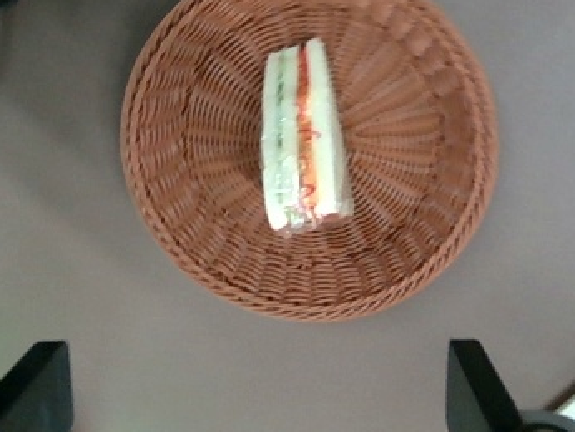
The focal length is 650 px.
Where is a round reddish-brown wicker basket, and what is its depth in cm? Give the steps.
Pixel: (407, 75)
Edge pixels: (122, 139), (496, 139)
Apparent span = 496 − 122 = 374 px
Real span ≈ 29.2 cm
Distance = focal length × real span / apparent span = 650 × 29.2 / 374 = 50.7 cm
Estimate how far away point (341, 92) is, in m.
0.53
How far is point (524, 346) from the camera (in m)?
0.60
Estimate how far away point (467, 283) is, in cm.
58.6
